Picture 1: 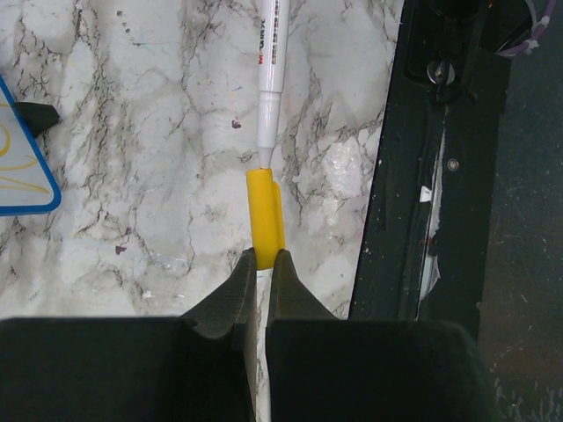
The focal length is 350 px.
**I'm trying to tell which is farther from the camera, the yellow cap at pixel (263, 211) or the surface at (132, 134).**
I think the surface at (132, 134).

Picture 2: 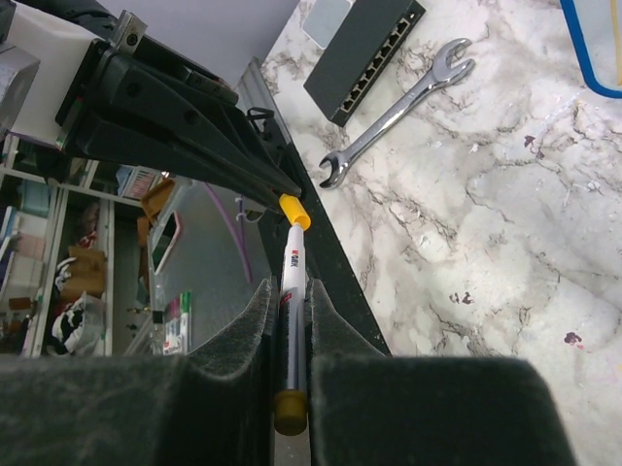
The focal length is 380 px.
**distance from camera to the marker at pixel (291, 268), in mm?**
About 165 mm.

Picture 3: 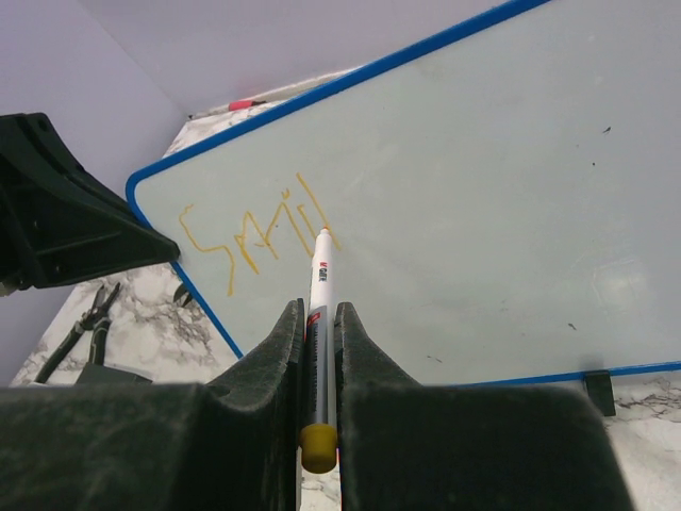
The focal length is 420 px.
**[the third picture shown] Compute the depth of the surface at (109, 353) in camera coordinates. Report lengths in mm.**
I'd say 523 mm.

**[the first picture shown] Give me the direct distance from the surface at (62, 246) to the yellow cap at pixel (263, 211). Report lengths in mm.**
It comes to 234 mm.

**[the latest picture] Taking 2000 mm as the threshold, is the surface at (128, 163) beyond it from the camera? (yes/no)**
No.

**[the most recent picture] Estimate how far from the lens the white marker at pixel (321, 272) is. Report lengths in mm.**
It's roughly 172 mm from the lens.

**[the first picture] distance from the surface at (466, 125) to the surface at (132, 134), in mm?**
About 327 mm.

